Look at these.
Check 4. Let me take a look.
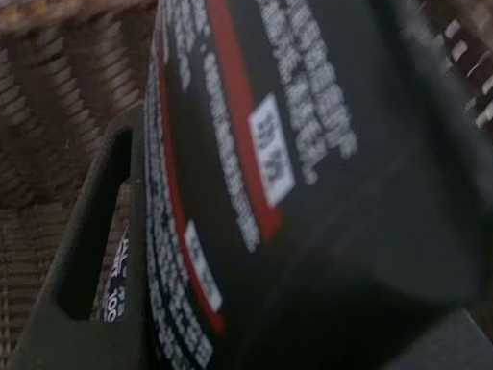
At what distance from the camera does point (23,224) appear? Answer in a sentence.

I'd estimate 10.5 in.

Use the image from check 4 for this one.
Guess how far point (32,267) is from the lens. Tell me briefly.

About 10.1 in.

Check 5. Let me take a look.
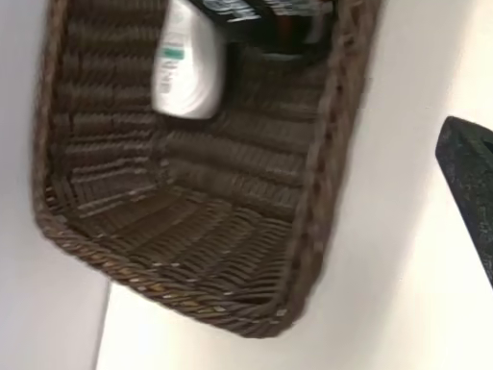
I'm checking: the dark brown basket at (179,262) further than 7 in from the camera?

Yes.

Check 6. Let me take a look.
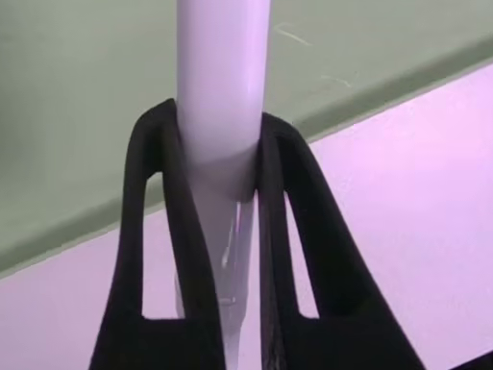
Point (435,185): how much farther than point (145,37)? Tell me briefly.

About 1.8 in.

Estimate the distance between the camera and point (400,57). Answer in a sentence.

Point (400,57) sits about 10.6 in away.

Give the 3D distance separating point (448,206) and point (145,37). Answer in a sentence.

I'd say 6.2 in.

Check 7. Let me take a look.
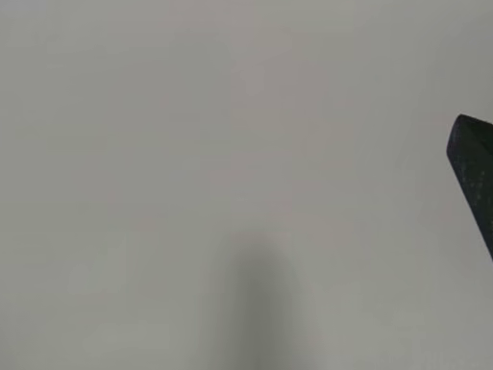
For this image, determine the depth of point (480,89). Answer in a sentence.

It's 9.2 in away.

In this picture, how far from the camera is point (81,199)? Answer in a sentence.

The camera is 8.3 in from point (81,199).

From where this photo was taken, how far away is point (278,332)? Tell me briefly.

Estimated at 7.3 in.

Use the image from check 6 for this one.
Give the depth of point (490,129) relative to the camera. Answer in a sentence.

It's roughly 11.4 in from the lens.

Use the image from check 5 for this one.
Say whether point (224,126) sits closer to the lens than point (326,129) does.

No.

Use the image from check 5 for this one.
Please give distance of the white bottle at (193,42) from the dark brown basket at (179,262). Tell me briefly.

5.2 in or so.

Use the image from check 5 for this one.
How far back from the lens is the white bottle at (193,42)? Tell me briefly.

Estimated at 14.6 in.

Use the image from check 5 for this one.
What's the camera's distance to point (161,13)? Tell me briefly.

About 16.0 in.

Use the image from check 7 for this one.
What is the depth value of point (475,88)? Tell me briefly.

Depth: 9.2 in.

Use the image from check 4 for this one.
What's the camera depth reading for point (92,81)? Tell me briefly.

Close to 8.8 in.

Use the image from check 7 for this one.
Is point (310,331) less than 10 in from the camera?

Yes.

